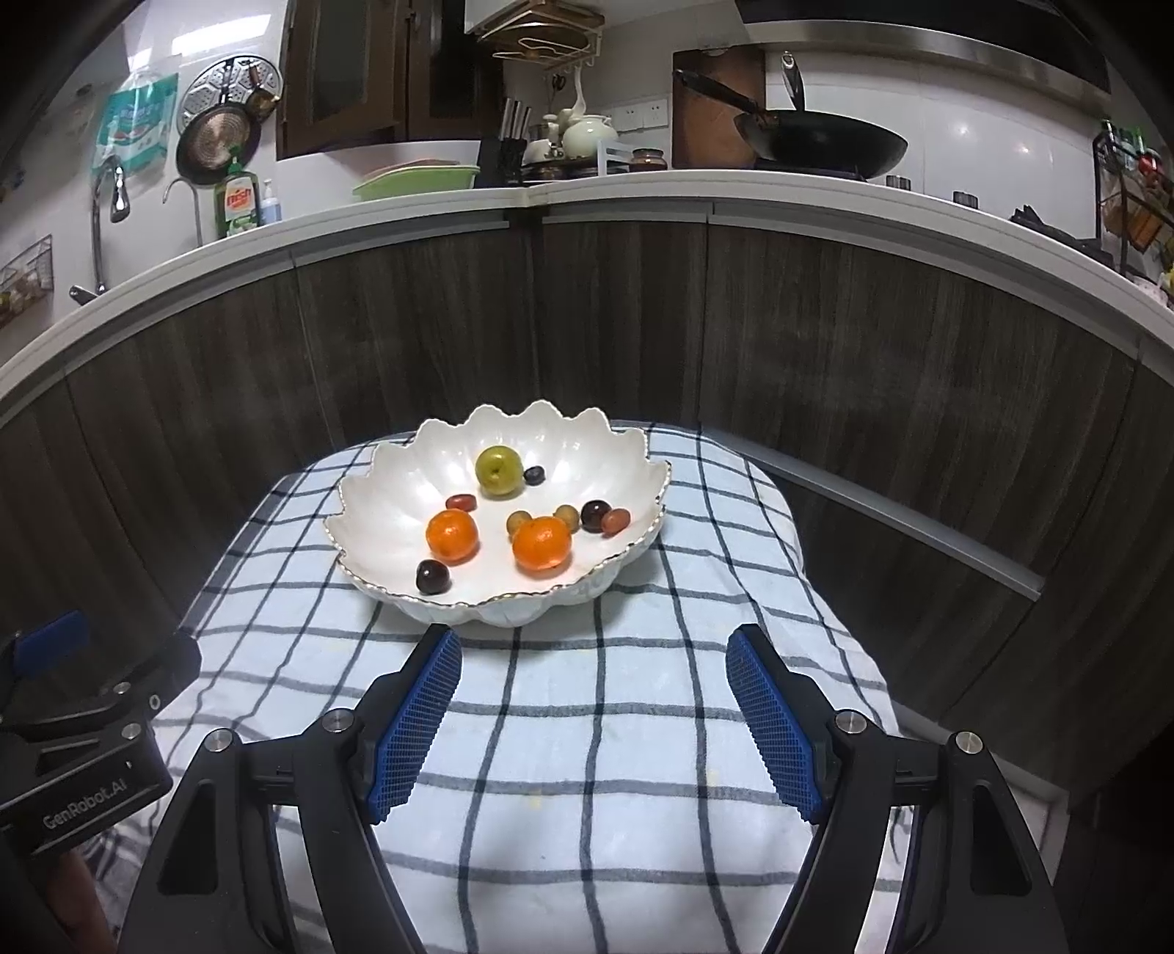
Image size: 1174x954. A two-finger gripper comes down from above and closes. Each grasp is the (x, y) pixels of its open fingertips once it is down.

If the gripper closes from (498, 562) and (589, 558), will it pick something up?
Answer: Yes

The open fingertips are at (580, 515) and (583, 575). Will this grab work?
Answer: No

